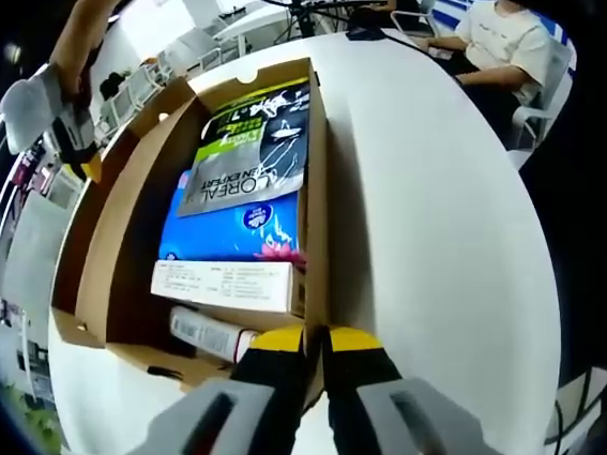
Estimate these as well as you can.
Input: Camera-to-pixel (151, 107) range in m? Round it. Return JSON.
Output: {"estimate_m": 0.25}
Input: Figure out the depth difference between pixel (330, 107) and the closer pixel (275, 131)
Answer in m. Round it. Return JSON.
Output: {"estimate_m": 0.09}
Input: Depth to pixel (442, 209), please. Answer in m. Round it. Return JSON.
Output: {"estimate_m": 0.17}
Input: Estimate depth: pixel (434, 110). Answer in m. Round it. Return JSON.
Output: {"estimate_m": 0.23}
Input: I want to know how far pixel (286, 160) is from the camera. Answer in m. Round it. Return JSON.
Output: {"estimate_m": 0.16}
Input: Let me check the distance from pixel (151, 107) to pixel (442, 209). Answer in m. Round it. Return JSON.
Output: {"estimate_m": 0.39}
